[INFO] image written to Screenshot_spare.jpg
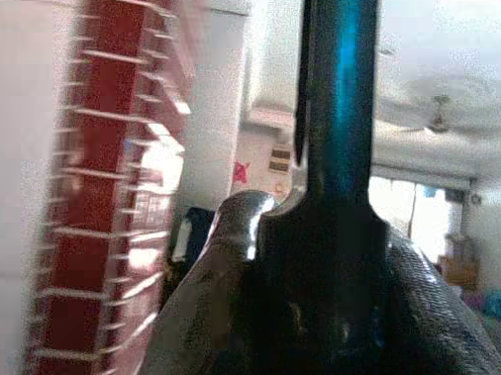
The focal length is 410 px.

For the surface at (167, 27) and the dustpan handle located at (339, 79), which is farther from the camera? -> The surface at (167, 27).
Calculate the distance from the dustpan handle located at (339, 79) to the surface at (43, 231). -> 347mm.
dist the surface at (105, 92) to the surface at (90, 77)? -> 18mm.
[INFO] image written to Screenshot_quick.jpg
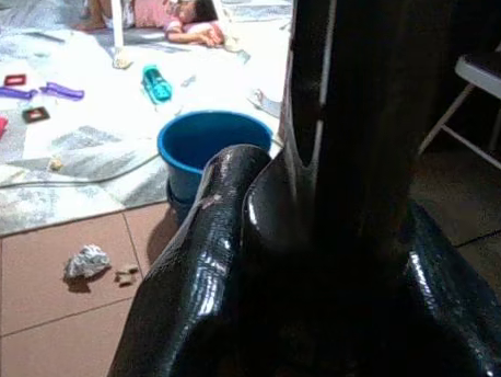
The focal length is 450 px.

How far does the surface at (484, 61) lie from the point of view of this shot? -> 1053mm.
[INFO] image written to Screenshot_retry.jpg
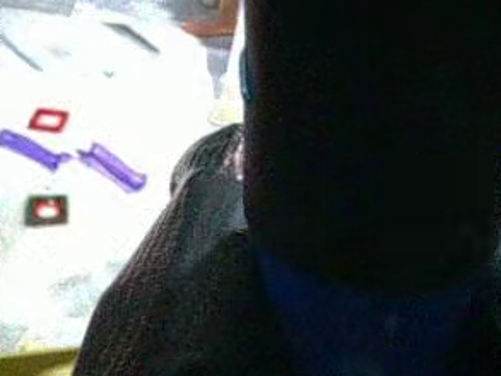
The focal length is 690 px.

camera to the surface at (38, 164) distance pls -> 1310mm.
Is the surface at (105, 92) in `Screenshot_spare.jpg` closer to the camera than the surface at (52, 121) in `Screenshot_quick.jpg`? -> Yes.
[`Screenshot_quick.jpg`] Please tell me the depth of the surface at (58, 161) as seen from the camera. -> 1290mm.
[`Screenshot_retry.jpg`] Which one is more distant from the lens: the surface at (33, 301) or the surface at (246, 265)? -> The surface at (33, 301).
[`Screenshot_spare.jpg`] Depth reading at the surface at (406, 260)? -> 65mm.
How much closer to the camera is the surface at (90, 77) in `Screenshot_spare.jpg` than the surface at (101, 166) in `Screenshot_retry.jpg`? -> 970mm.
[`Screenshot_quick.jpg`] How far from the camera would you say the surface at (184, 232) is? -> 72mm.
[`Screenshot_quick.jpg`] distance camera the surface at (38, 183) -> 1210mm.
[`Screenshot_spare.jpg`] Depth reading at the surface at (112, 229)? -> 350mm.
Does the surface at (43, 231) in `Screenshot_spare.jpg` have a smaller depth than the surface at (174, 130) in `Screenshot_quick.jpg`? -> Yes.
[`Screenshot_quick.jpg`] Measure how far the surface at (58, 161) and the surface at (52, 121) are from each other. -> 222mm.
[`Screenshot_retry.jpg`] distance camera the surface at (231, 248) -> 62mm.
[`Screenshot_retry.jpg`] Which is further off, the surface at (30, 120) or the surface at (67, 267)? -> The surface at (30, 120).
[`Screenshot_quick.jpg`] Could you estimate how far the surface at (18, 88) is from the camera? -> 1590mm.
